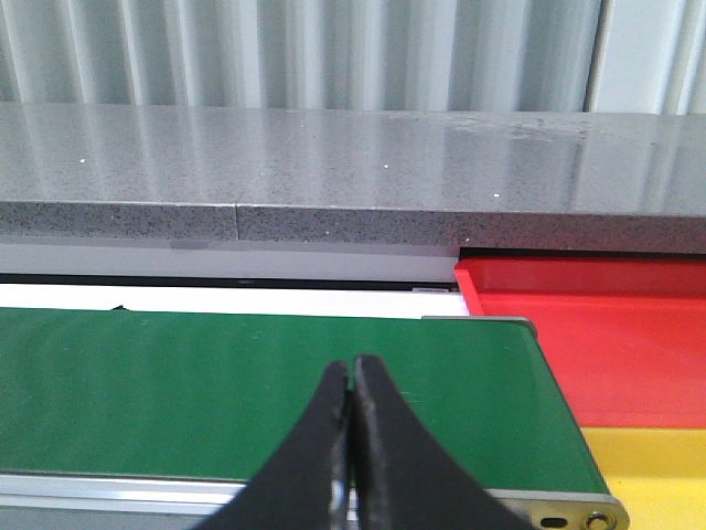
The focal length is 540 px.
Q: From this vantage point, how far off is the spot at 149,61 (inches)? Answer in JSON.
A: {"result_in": 38.5}
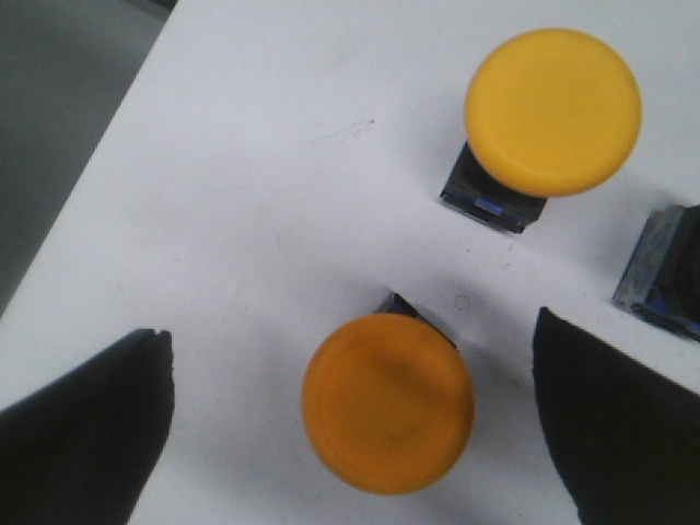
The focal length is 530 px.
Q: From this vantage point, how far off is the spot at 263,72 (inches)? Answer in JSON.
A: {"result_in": 8.0}
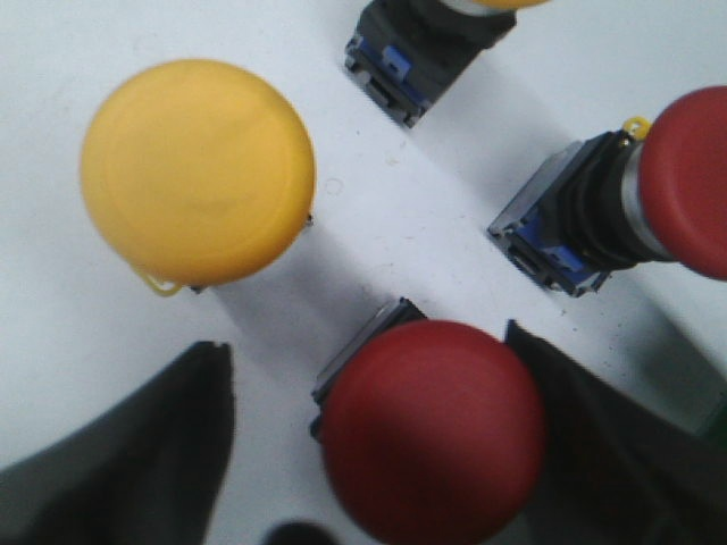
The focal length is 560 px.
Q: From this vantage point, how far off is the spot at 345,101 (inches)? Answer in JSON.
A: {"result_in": 6.9}
